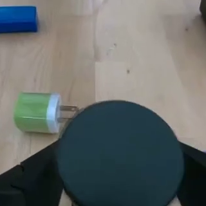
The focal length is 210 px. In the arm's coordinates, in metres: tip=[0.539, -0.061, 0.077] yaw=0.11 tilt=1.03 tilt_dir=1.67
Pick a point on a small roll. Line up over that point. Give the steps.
Small roll: at (119, 156)
Where the gripper would land: (115, 147)
Error right in the picture ≈ -0.002 m
Error up in the picture ≈ -0.021 m
Picture right, in the arm's axes = (cos(yaw), sin(yaw)) = (cos(0.11), sin(0.11)) = (0.994, 0.110)
Picture up, in the arm's axes = (-sin(yaw), cos(yaw)) = (-0.110, 0.994)
Move = error right × picture right + error up × picture up = -0.002 × (0.994, 0.110) + (-0.021) × (-0.110, 0.994) = (0.000, -0.021) m
Target = tip + move = (0.539, -0.061) + (0.000, -0.021) = (0.539, -0.082) m
Length of the move = √(0.000² + (-0.021)²) = 0.021 m
Lined up before moving (within 0.02 m)? 0.021 ≥ 0.02, so no
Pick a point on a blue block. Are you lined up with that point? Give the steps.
Blue block: at (11, 19)
Where the gripper would land: (115, 147)
Error right in the picture ≈ -0.113 m
Error up in the picture ≈ 0.191 m
Picture right, in the arm's axes = (cos(yaw), sin(yaw)) = (cos(0.11), sin(0.11)) = (0.994, 0.110)
Picture up, in the arm's axes = (-sin(yaw), cos(yaw)) = (-0.110, 0.994)
Move = error right × picture right + error up × picture up = -0.113 × (0.994, 0.110) + 0.191 × (-0.110, 0.994) = (-0.133, 0.177) m
Target = tip + move = (0.539, -0.061) + (-0.133, 0.177) = (0.406, 0.116) m
Length of the move = √((-0.133)² + 0.177²) = 0.221 m
Lined up (within 0.02 m)? 0.221 ≥ 0.02, so no
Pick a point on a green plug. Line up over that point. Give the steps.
Green plug: at (38, 113)
Where the gripper would land: (115, 147)
Error right in the picture ≈ -0.056 m
Error up in the picture ≈ 0.049 m
Picture right, in the arm's axes = (cos(yaw), sin(yaw)) = (cos(0.11), sin(0.11)) = (0.994, 0.110)
Picture up, in the arm's axes = (-sin(yaw), cos(yaw)) = (-0.110, 0.994)
Move = error right × picture right + error up × picture up = -0.056 × (0.994, 0.110) + 0.049 × (-0.110, 0.994) = (-0.061, 0.043) m
Target = tip + move = (0.539, -0.061) + (-0.061, 0.043) = (0.478, -0.018) m
Length of the move = √((-0.061)² + 0.043²) = 0.075 m
Lined up before moving (within 0.02 m)? 0.075 ≥ 0.02, so no
